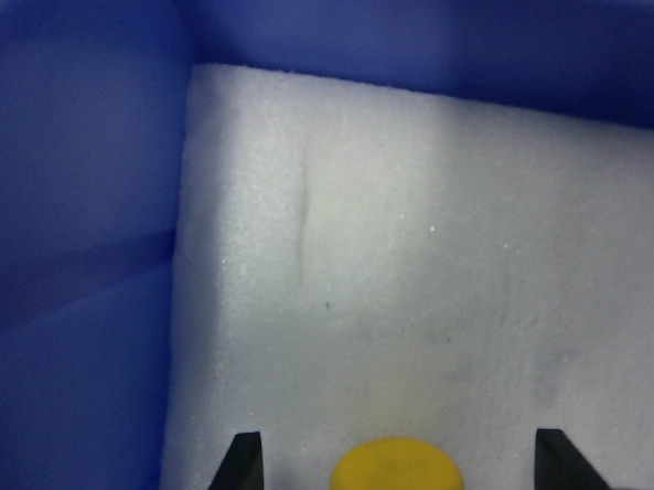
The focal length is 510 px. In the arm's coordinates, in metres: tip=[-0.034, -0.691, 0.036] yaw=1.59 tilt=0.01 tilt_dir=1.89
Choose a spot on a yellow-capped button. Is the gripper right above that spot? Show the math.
Yellow-capped button: pixel (393, 482)
Spot straight below the gripper: (395, 450)
Offset right in the picture ≈ -0.002 m
Offset up in the picture ≈ -0.002 m
Picture right, in the arm's axes = (cos(yaw), sin(yaw)) = (cos(1.59), sin(1.59)) = (-0.019, 1.000)
Picture up, in the arm's axes = (-sin(yaw), cos(yaw)) = (-1.000, -0.019)
Move = offset right * picture right + offset up * picture up = -0.002 * (-0.019, 1.000) + (-0.002) * (-1.000, -0.019) = (0.002, -0.002) m
Goal = tip + move = (-0.034, -0.691) + (0.002, -0.002) = (-0.032, -0.693) m
Length of the move = sqrt(0.002^2 + (-0.002)^2) = 0.003 m
Lined up (within 0.02 m)? 0.003 < 0.02, so yes
